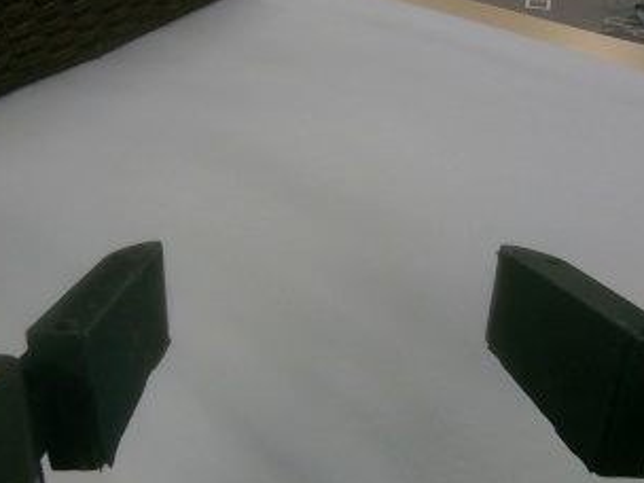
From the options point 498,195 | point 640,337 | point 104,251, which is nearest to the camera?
point 640,337

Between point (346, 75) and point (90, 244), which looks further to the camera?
point (346, 75)

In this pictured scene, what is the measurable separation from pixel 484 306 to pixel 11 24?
35.5cm

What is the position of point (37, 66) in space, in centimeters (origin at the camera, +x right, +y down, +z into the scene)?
(-21.6, -13.3, 33.0)

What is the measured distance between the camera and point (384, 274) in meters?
0.231

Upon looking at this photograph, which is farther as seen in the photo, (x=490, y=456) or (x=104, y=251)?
(x=104, y=251)

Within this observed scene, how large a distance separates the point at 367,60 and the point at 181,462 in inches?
12.36

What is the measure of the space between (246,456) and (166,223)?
0.430ft

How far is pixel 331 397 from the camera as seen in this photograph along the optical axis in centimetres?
18.9

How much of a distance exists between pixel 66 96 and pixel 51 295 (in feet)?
0.602

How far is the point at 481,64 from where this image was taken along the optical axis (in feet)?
1.203

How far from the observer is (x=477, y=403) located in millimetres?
191

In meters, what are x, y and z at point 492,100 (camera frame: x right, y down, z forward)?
(0.119, -0.100, 0.333)

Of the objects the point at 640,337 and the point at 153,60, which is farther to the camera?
the point at 153,60

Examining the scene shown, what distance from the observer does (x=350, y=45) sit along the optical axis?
0.384 meters

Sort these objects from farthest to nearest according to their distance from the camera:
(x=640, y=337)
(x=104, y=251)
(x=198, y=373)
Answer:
(x=104, y=251), (x=198, y=373), (x=640, y=337)

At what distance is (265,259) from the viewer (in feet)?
0.769

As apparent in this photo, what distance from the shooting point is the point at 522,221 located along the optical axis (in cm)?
25.8

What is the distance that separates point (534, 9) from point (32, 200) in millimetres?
2154

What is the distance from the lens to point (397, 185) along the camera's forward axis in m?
0.274

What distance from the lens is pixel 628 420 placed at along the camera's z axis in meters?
0.073

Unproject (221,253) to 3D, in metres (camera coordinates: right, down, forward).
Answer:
(-0.052, 0.006, 0.236)

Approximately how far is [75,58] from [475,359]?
0.358 m
